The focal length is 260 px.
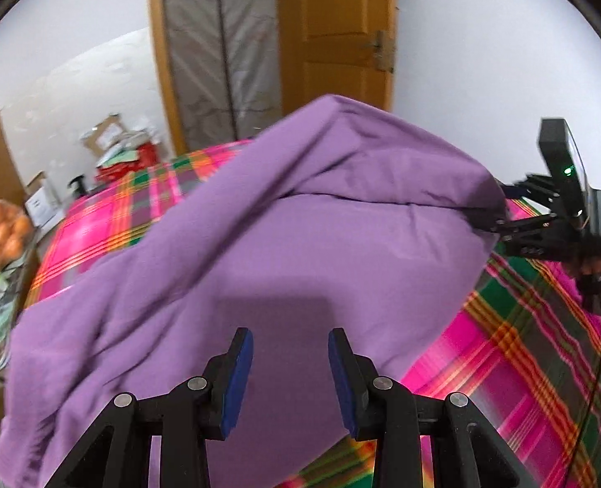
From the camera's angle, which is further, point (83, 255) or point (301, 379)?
point (83, 255)

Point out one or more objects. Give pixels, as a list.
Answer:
- plaid tabletop [535, 357]

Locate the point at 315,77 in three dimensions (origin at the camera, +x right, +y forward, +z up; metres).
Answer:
(0.088, 1.227, 0.945)

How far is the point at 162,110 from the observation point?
3.600 ft

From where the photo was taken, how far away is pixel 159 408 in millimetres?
60

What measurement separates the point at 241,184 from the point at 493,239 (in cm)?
27.4

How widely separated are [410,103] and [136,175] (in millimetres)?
1208

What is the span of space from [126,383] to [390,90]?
3.711 ft

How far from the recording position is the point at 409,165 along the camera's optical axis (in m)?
0.267

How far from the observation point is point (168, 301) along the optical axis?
0.588ft

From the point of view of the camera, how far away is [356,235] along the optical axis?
235 mm

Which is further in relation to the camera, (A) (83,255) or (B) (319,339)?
(A) (83,255)

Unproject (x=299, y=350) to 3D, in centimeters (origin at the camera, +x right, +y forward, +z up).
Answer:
(0.0, 15.5, -6.8)

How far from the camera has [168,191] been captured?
32.4 cm

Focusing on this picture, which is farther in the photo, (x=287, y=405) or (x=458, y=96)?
(x=458, y=96)

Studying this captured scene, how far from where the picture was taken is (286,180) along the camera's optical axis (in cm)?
26.4

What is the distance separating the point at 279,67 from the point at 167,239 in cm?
184.7

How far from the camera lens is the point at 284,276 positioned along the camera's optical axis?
0.200 metres
